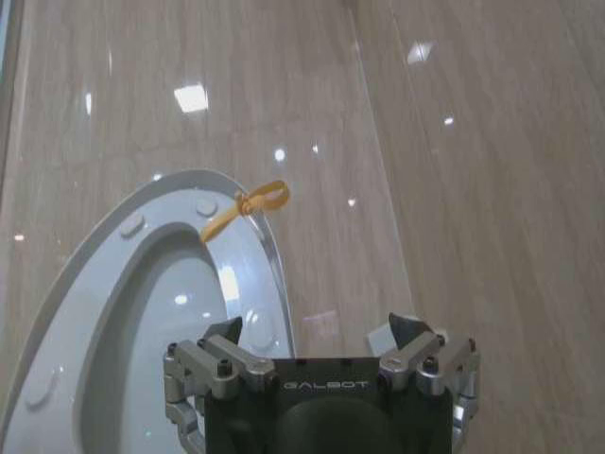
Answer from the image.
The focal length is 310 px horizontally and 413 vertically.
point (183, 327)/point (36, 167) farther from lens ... Point (36, 167).
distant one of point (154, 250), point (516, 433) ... Point (154, 250).
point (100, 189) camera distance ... 0.749 meters.
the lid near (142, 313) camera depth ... 0.507 meters.
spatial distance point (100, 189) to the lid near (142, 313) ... 0.383 meters.
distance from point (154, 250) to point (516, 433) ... 0.573 meters.
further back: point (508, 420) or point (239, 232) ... Point (239, 232).
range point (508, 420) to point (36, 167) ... 1.058 meters.
